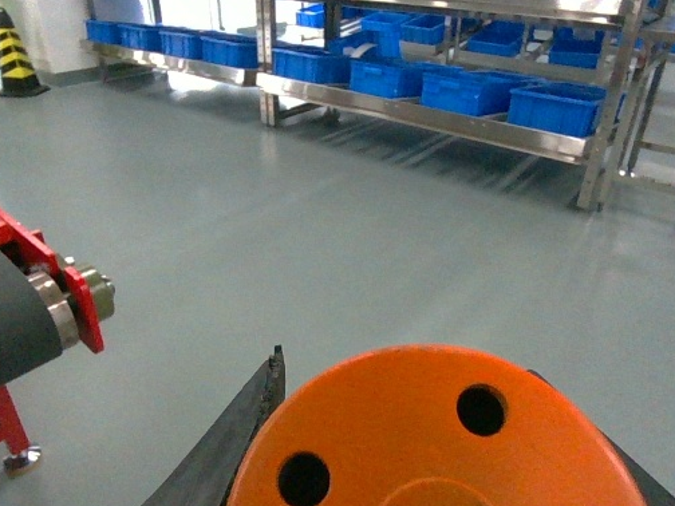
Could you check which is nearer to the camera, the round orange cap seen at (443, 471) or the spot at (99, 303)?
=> round orange cap seen at (443, 471)
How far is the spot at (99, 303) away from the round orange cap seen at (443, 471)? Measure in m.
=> 0.545
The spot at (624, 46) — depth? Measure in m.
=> 2.116
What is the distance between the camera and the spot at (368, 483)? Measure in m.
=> 0.068
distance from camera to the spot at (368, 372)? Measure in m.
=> 0.070
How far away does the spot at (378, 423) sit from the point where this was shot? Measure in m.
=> 0.069
